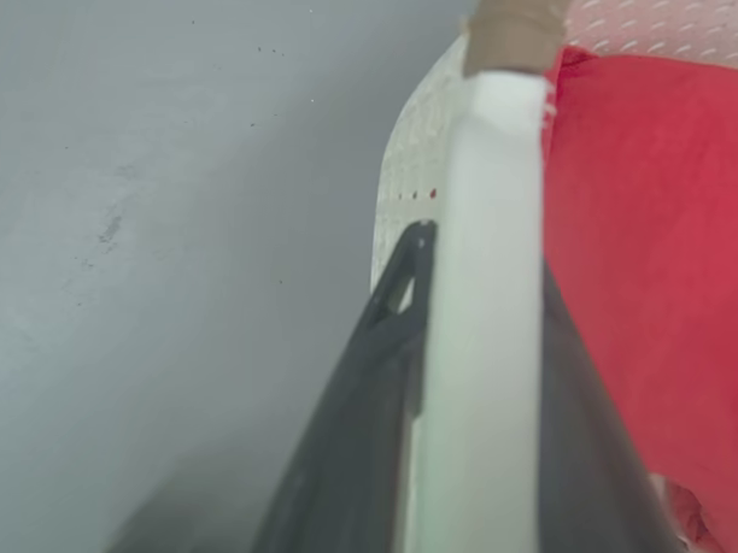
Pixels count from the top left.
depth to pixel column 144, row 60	25.9 cm
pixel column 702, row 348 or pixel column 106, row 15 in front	Pixel column 702, row 348
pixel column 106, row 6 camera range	25.4 cm
